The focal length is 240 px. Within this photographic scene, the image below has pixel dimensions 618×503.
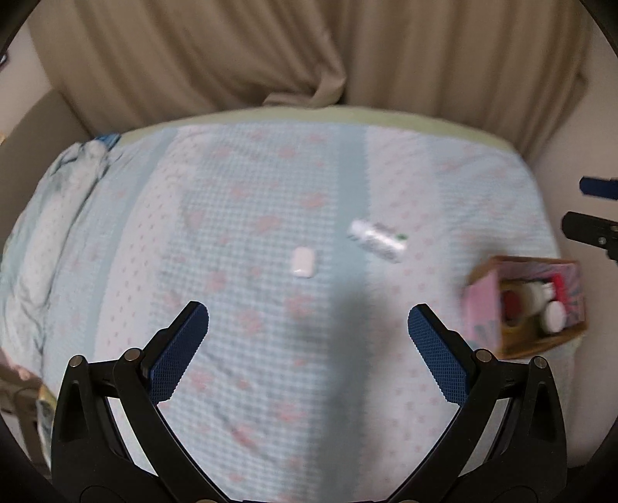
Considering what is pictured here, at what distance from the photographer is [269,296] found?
1.376 ft

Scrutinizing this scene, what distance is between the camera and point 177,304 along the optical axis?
0.41 meters

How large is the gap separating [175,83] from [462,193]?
3.202ft

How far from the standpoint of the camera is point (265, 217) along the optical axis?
0.50m

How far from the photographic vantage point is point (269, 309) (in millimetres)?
407

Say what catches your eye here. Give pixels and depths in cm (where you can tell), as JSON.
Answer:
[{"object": "cardboard box", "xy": [527, 305]}, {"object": "crumpled blue quilt", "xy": [58, 216]}, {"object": "small white rounded case", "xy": [303, 262], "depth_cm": 44.4}]

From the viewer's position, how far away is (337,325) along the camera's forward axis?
388 mm

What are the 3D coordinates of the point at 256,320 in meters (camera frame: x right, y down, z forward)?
(-0.092, 0.142, 0.399)

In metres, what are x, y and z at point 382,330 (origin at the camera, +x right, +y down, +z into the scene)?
(0.130, 0.157, 0.377)

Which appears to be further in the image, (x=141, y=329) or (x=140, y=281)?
(x=140, y=281)

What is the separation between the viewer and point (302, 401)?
12.74 inches

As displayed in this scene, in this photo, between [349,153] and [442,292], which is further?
[349,153]

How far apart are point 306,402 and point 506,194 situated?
72.7 cm

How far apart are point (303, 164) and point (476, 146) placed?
1.921 feet

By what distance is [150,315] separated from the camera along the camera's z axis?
403 mm

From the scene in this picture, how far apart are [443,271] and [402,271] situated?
0.09 metres

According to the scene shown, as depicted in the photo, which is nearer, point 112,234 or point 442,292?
point 442,292

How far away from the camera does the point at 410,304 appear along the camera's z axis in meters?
0.40
